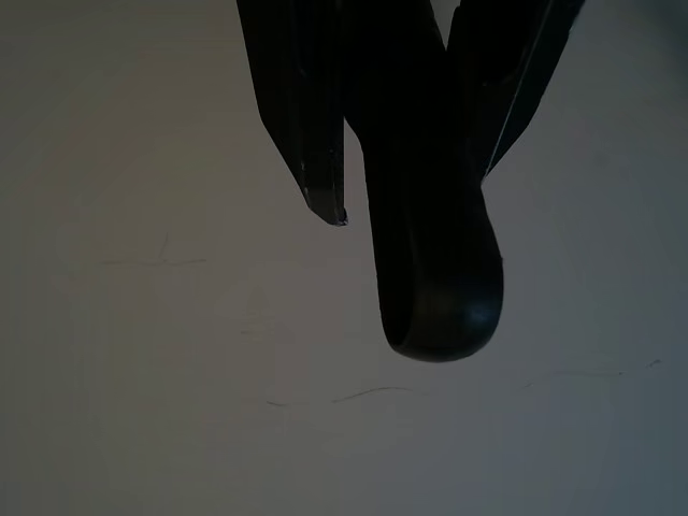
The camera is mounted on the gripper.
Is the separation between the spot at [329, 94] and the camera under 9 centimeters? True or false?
true
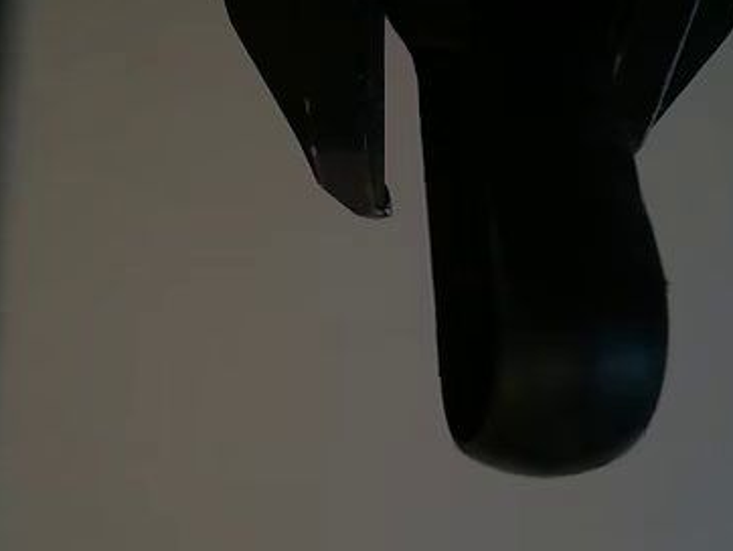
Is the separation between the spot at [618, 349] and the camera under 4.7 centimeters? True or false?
false
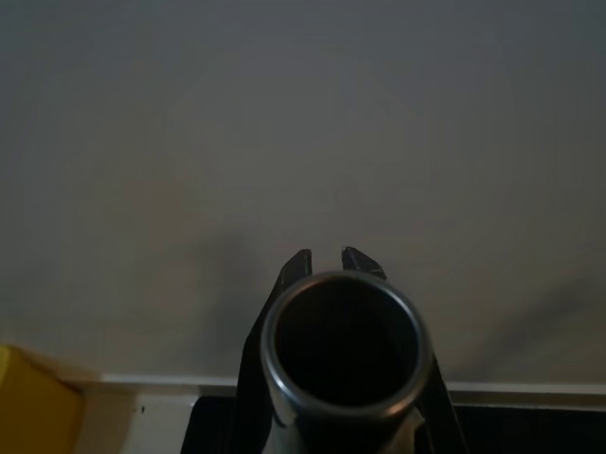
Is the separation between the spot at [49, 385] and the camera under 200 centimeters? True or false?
true
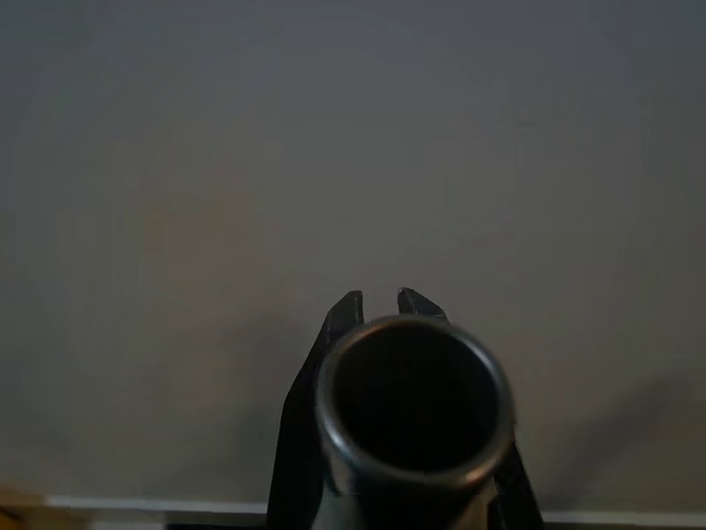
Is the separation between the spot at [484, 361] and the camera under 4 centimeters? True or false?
false
